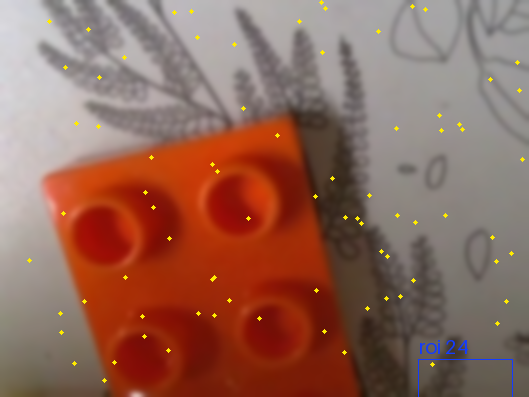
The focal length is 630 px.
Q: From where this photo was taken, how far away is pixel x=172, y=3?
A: 3.2 inches
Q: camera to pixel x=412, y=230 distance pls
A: 3.4 inches
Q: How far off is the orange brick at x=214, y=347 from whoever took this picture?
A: 3.2 inches
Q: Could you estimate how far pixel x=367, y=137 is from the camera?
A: 3.3 inches
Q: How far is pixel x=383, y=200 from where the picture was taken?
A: 3.3 inches
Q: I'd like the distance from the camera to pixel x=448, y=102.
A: 3.2 inches
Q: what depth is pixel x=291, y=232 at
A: 3.0 inches
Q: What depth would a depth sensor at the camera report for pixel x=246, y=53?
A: 3.2 inches
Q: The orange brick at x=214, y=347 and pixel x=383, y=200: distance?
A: 1.2 inches
